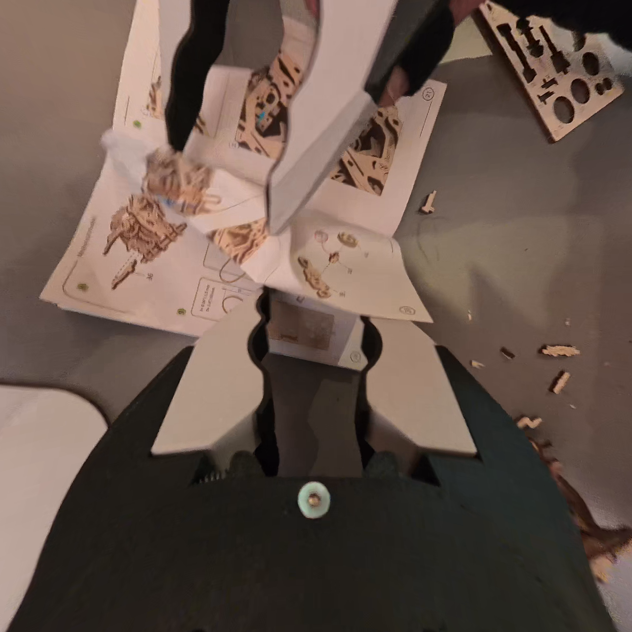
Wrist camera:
Operator: what is distance of pixel <408, 110> to the camera
Give it in centimetres. A rough figure will do.
Robot: Pixel <408, 110> sits about 18 cm away.
Operator: I'd like the distance from the camera to pixel <607, 347>. Give it in centimetres. A rough figure will do.
Robot: Roughly 21 cm from the viewpoint.
Operator: Is pixel <414, 342> in front of pixel <325, 610>, as seen from the camera? Reply YES or NO.
Robot: NO
Operator: What's the range from the camera to pixel <504, 453>, in centimetres? A rough figure will do.
Robot: Somewhere near 6 cm.
